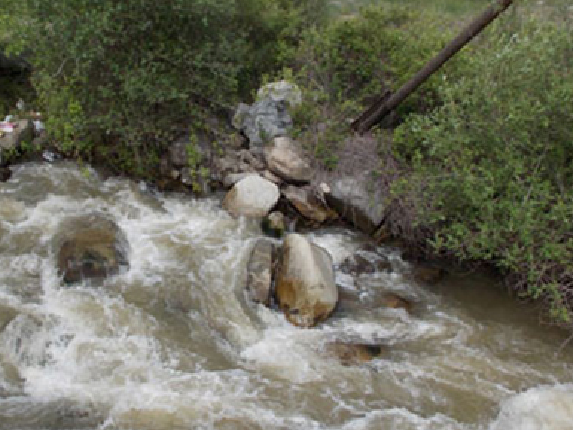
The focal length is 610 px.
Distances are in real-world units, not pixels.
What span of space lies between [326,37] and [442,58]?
3.71 m

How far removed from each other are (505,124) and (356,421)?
16.1 ft

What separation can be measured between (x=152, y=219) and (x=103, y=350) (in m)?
4.10

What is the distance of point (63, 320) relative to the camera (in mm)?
9058

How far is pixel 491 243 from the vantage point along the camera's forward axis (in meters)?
9.37

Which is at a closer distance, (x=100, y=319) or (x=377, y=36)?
(x=100, y=319)

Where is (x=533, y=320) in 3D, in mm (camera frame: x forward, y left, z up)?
(10234, -3991, -1732)

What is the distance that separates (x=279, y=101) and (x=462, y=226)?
552 centimetres

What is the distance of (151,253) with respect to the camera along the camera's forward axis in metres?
11.1

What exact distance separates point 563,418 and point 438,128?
4.66m

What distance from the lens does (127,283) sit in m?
10.1

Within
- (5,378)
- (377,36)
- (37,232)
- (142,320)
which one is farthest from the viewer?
(377,36)

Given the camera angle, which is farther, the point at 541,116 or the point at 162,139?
the point at 162,139

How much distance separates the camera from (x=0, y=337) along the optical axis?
8.59 metres

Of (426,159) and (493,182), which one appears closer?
(493,182)

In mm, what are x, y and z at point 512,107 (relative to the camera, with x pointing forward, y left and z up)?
(9256, -3259, 1545)

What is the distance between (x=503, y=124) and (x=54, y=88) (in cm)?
934

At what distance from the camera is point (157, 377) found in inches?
326

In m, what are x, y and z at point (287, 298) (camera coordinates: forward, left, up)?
(9.88, -0.01, -1.36)

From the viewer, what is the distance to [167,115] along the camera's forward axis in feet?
42.7

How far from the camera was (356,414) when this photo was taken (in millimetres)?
8040

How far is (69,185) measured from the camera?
42.9 feet

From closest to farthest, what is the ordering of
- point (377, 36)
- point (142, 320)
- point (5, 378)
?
1. point (5, 378)
2. point (142, 320)
3. point (377, 36)
